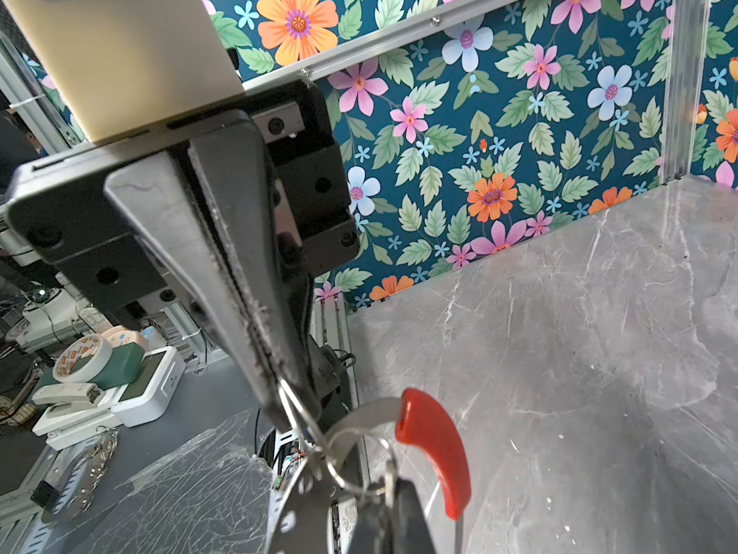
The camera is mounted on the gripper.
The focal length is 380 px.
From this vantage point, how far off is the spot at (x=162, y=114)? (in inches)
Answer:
Depth: 5.0 in.
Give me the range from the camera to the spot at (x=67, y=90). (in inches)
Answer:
I'd estimate 4.5 in.
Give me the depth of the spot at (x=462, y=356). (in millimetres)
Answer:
Close to 553 mm.
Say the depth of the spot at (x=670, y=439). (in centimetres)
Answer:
About 36.8 cm.
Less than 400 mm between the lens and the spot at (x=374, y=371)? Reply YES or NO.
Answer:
NO
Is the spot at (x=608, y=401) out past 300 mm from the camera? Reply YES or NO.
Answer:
YES
